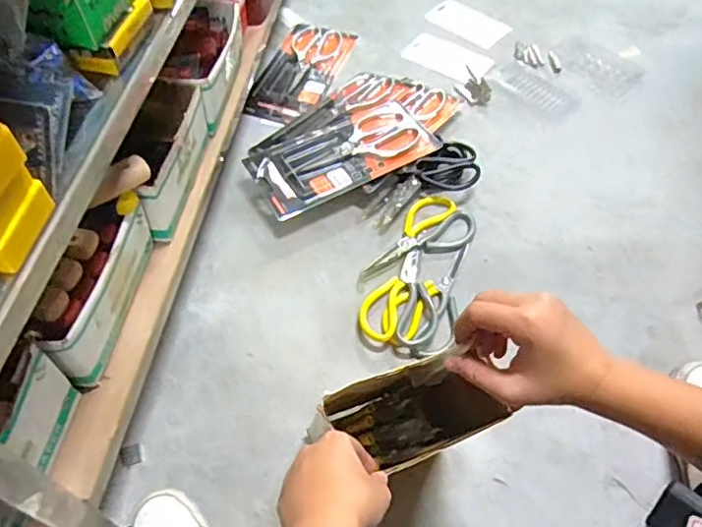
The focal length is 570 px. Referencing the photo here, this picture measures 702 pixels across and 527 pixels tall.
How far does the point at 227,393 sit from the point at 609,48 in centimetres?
95.9

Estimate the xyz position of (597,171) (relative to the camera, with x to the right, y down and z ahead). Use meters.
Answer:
(0.410, -0.153, 0.953)

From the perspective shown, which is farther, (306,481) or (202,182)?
(202,182)

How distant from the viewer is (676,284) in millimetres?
834

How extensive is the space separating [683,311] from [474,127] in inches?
17.12

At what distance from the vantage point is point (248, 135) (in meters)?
0.940

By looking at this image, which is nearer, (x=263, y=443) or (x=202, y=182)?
(x=263, y=443)

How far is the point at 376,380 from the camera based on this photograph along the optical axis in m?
0.472

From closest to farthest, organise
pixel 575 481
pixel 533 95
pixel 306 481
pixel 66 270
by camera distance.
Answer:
pixel 306 481
pixel 66 270
pixel 575 481
pixel 533 95

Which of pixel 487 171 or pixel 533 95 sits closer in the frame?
pixel 487 171

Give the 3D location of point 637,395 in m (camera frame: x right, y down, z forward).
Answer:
(0.172, 0.079, 0.344)

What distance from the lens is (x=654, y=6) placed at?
1208mm

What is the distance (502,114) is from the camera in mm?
999

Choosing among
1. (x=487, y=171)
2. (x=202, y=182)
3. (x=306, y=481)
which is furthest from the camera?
(x=487, y=171)

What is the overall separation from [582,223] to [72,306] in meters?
0.718

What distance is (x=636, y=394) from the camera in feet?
1.129

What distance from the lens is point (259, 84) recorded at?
1.016m

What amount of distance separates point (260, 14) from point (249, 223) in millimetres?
355

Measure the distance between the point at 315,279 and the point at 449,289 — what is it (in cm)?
18.8

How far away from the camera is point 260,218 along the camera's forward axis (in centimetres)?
86.5

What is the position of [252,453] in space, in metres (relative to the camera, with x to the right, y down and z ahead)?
(-0.115, 0.221, 0.664)

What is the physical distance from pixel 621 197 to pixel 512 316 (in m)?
0.670

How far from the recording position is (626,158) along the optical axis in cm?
96.9
